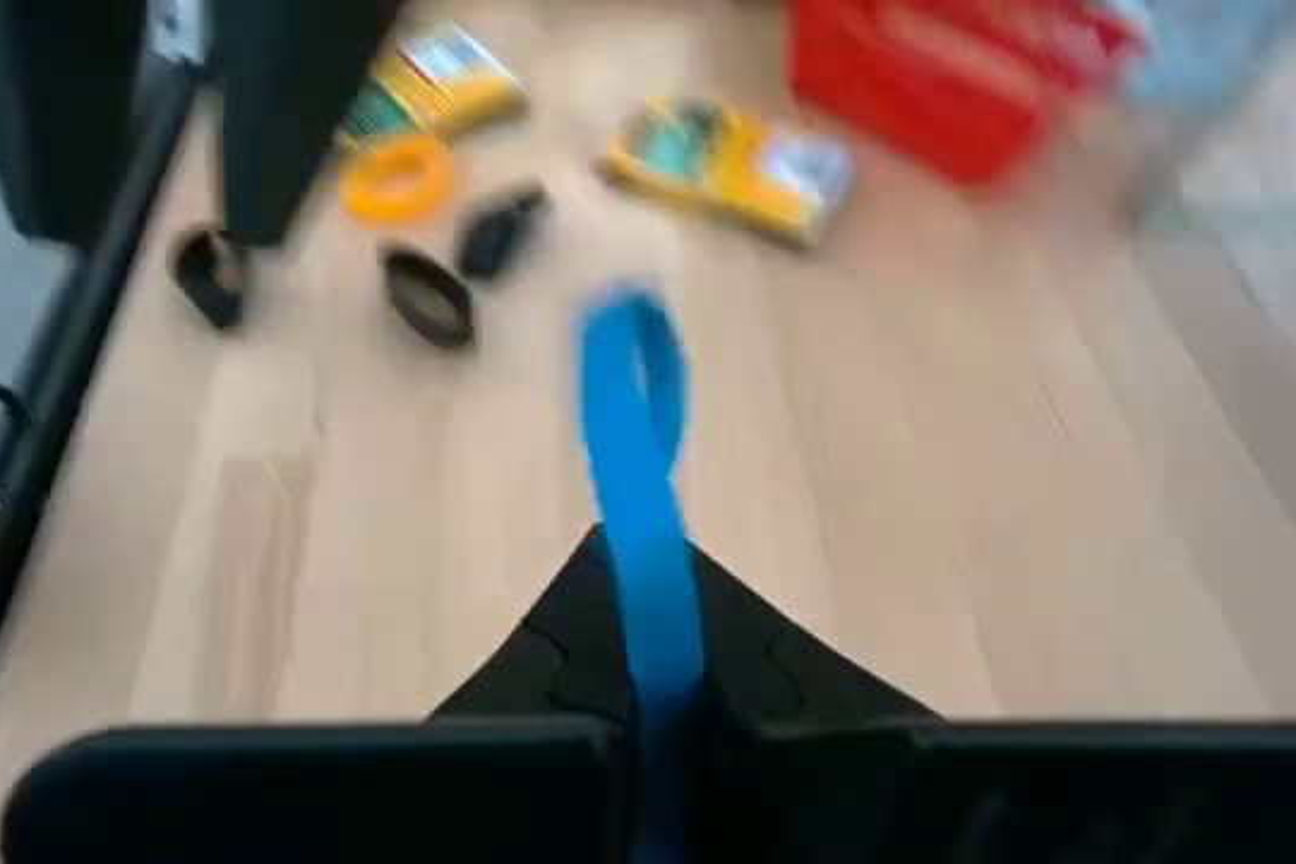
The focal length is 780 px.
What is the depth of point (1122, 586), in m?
0.280
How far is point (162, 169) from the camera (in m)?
0.386
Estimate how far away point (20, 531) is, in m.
0.273
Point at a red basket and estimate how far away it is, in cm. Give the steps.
Pixel: (949, 73)
Edges: (795, 92), (1078, 92)
Size in the image = 1078 − 795 = 283 px
Real size ≈ 13.5 cm
Depth = focal length × real size / size in the image = 780 × 13.5 / 283 = 37.2 cm
